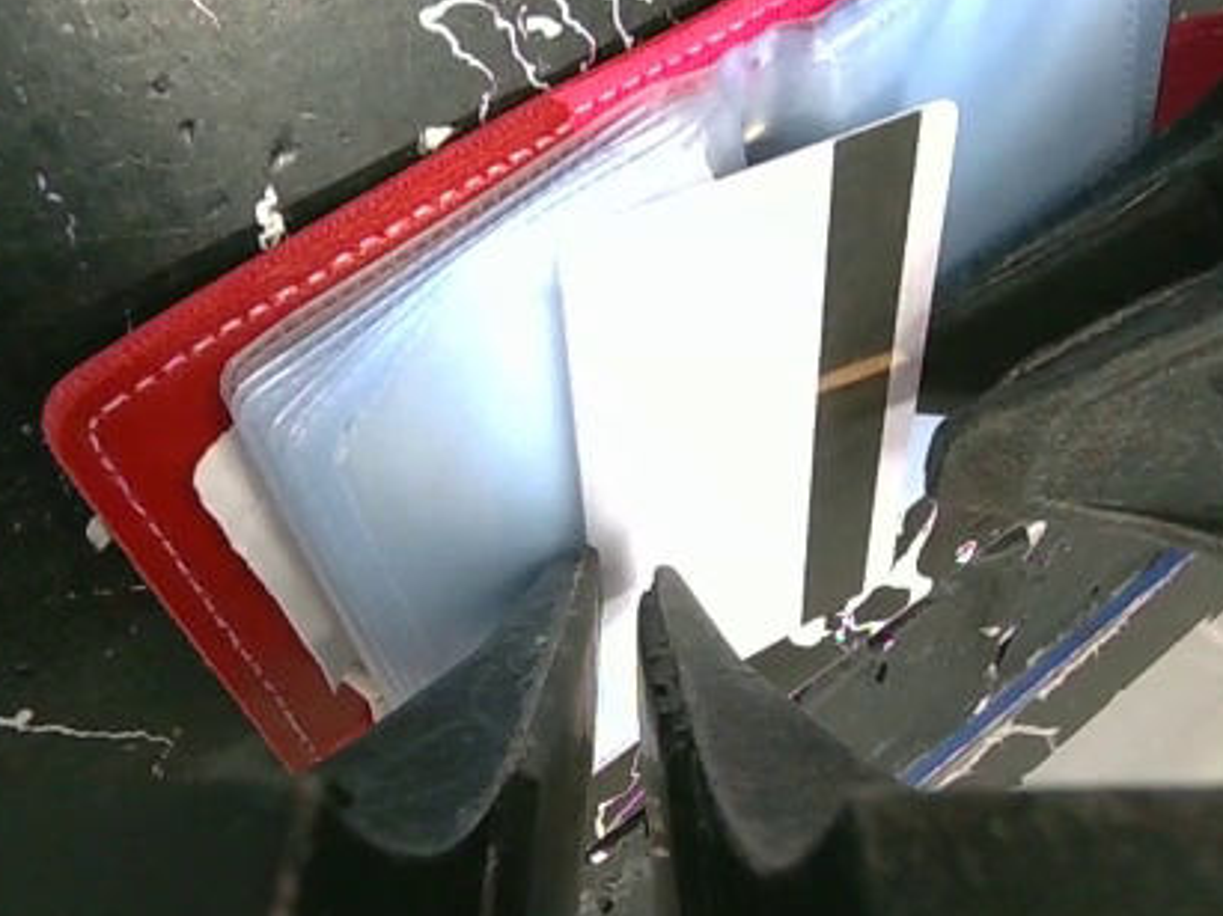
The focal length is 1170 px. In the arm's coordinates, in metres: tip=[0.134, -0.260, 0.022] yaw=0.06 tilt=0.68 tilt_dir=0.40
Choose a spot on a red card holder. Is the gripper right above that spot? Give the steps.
Red card holder: at (141, 411)
Going straight down, the gripper lands at: (610, 584)
Offset right in the picture ≈ -0.046 m
Offset up in the picture ≈ 0.045 m
Picture right, in the arm's axes = (cos(yaw), sin(yaw)) = (cos(0.06), sin(0.06)) = (0.998, 0.060)
Picture up, in the arm's axes = (-sin(yaw), cos(yaw)) = (-0.060, 0.998)
Move = offset right × picture right + offset up × picture up = -0.046 × (0.998, 0.060) + 0.045 × (-0.060, 0.998) = (-0.049, 0.042) m
New position = tip + move = (0.134, -0.260) + (-0.049, 0.042) = (0.085, -0.218) m
Length of the move = √((-0.049)² + 0.042²) = 0.065 m
Lined up (within 0.02 m)? 0.065 ≥ 0.02, so no
